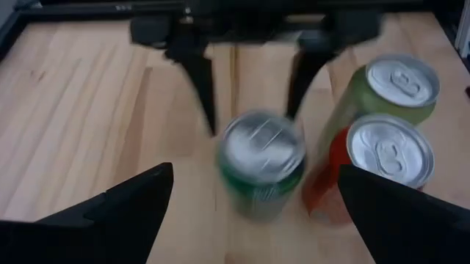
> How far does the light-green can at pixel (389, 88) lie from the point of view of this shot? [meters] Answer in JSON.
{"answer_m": 0.18}
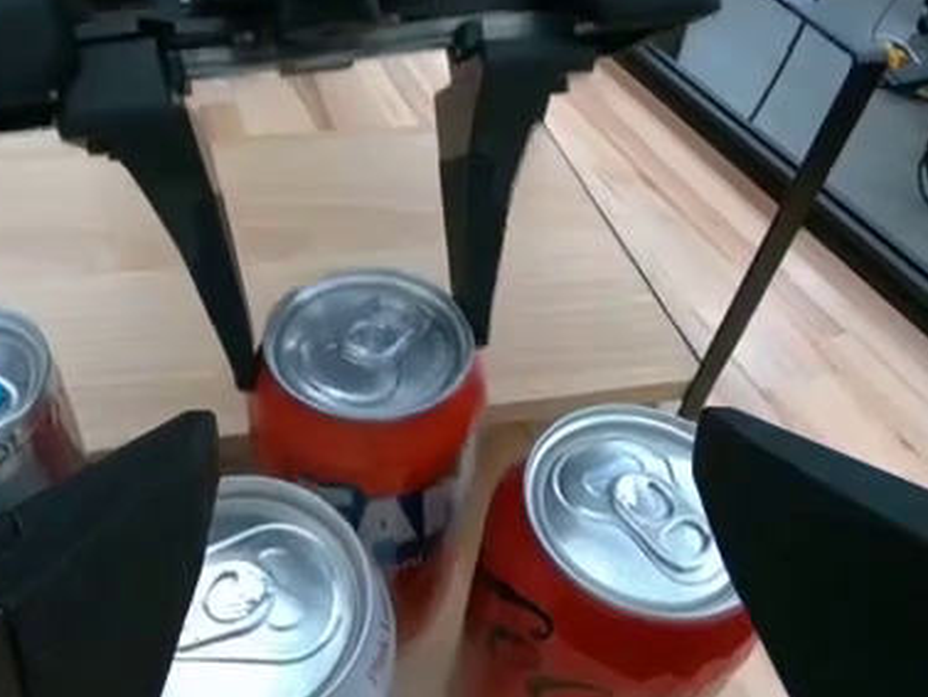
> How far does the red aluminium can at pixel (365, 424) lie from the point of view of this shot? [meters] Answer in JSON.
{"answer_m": 0.19}
